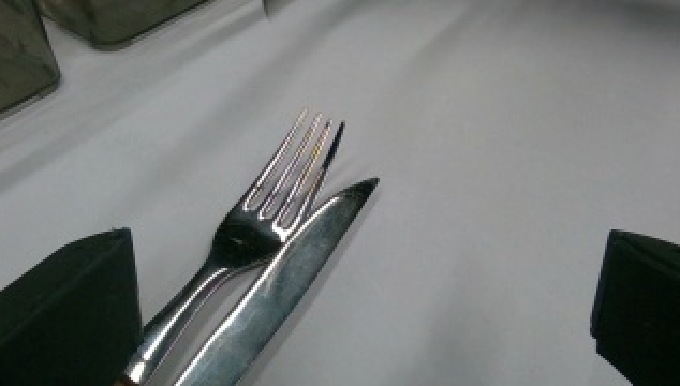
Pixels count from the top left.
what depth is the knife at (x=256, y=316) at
About 0.134 meters
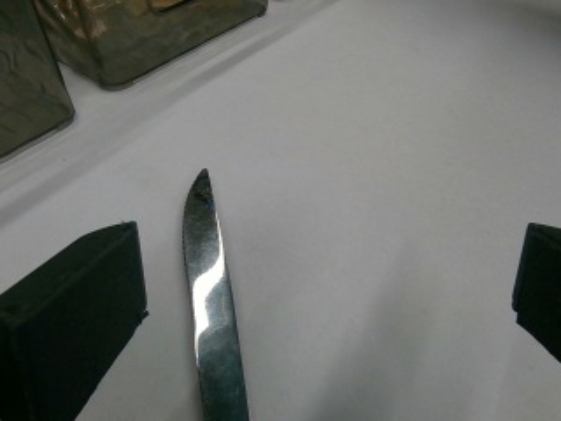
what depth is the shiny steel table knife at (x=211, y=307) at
About 0.134 meters
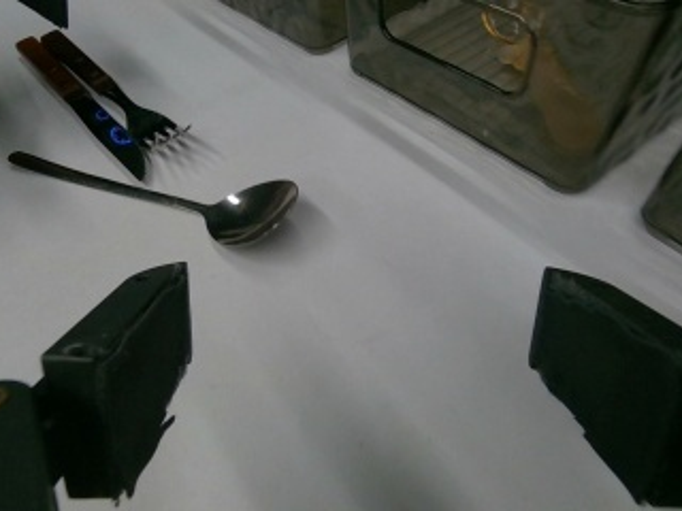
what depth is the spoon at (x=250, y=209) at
About 0.192 meters
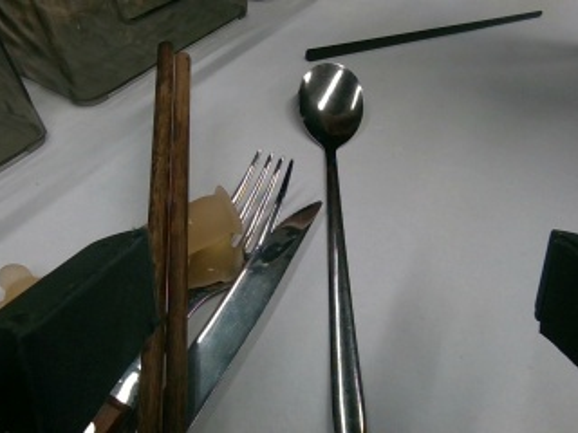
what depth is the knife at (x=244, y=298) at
About 0.143 meters
